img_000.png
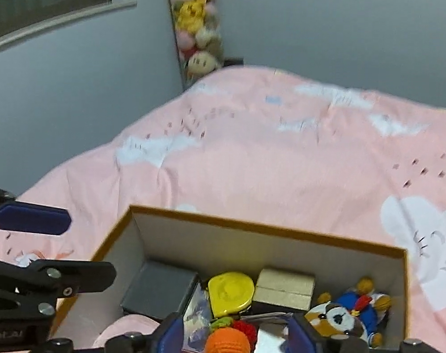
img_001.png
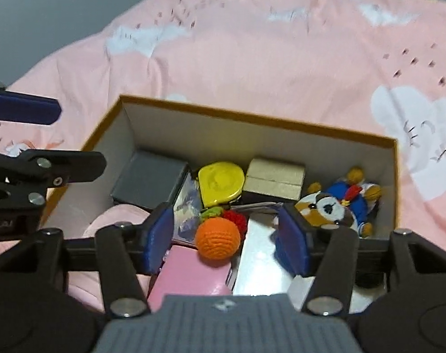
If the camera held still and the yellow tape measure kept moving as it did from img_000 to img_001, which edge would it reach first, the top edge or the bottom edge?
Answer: the top edge
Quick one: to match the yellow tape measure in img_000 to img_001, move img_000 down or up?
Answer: up
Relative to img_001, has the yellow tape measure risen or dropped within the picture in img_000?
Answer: dropped
